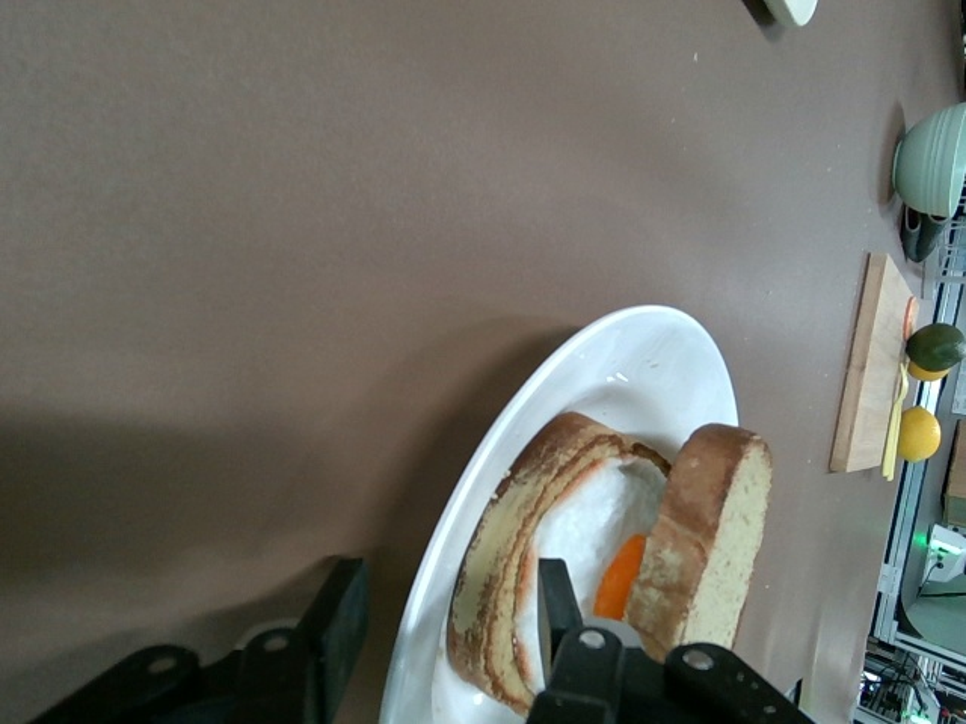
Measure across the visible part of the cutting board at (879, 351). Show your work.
Real size ≈ 23.5 cm
Edge pixels: (857, 469), (895, 266)
Apparent size = sqrt((895 - 857)^2 + (469 - 266)^2) = 207 px
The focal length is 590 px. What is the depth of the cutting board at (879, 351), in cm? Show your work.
Depth = focal length * real size / apparent size = 590 * 23.5 / 207 = 67.0 cm
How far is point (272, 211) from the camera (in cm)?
13.2
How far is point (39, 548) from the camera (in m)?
0.109
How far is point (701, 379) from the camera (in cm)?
24.8
